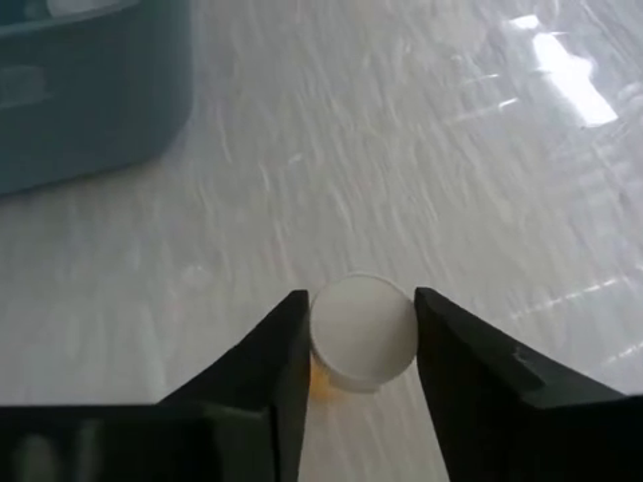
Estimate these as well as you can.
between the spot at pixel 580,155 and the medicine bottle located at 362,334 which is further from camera spot at pixel 580,155
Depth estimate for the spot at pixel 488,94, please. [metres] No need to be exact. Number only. 0.21
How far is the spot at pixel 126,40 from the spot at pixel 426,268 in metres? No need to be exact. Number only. 0.13
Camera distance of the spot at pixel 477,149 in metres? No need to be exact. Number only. 0.20
